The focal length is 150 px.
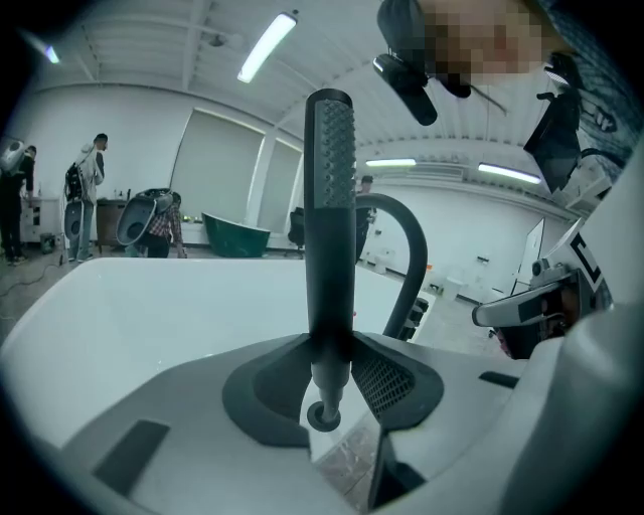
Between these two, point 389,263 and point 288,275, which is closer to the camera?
point 288,275

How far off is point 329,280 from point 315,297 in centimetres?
1.5

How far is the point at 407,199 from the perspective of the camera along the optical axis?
377.9cm

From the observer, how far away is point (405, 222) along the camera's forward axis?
196 mm

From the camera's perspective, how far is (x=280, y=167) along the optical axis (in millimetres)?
3097

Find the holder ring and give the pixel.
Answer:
(324,417)

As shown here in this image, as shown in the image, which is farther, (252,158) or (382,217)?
(382,217)

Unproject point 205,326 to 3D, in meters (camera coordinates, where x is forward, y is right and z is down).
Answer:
(0.420, -0.419, 0.244)

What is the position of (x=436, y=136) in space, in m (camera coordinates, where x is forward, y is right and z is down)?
(1.933, 1.969, -2.158)

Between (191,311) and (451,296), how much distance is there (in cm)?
390.0

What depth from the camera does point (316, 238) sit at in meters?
0.083

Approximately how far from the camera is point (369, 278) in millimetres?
1044

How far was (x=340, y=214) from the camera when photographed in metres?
0.081

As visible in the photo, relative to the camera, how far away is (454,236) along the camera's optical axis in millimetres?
3023

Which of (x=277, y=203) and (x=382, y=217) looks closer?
(x=277, y=203)

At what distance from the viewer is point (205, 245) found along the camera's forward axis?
8.004 ft

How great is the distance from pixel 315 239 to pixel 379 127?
340.7cm

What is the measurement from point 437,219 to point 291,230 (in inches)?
141.79
